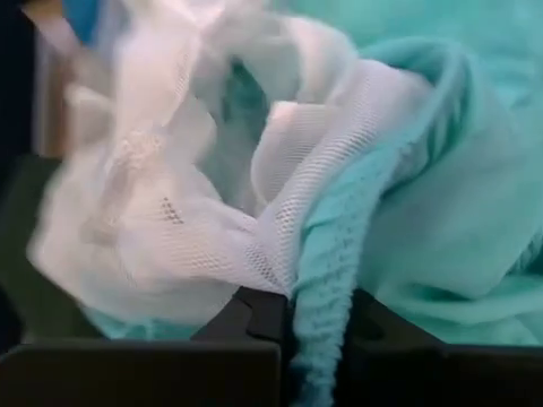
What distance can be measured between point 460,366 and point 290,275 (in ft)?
0.16

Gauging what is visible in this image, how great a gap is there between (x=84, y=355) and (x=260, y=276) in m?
0.05

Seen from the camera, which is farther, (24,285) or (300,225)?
(24,285)

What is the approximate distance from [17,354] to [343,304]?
0.174 feet

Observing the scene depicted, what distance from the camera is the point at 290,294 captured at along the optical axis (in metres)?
0.08

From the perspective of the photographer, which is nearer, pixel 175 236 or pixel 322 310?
pixel 322 310

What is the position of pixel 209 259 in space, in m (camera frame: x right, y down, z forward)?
(-0.016, 0.014, 0.094)

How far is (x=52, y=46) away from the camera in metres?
0.38

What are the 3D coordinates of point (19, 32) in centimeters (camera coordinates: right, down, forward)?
(-23.7, -16.2, 32.7)

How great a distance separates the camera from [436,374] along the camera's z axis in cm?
3.6

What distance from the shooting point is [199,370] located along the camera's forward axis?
0.113 ft

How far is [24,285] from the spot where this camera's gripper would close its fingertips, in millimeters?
205

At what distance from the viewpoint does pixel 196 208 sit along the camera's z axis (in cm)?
10.5

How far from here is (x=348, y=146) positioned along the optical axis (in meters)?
0.09

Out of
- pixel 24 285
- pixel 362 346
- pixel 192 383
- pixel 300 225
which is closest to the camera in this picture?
pixel 192 383

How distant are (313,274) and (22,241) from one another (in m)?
0.24

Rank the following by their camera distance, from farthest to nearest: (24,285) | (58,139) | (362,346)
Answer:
(58,139)
(24,285)
(362,346)

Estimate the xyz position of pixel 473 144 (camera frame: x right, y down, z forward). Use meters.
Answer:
(0.056, -0.016, 0.105)

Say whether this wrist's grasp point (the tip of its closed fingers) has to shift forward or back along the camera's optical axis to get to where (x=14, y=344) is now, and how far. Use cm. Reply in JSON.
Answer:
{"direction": "forward", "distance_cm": 15.6}

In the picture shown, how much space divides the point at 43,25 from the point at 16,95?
0.10m

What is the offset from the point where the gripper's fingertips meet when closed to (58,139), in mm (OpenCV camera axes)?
(-220, -85, 248)

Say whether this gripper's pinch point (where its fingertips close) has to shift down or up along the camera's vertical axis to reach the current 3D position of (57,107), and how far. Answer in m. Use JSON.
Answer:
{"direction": "up", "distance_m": 0.120}

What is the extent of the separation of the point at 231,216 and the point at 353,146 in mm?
37

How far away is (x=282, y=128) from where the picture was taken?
0.340 ft

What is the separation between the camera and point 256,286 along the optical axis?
80 millimetres

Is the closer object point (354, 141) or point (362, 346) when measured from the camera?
point (362, 346)

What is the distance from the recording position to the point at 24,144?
1.015 feet
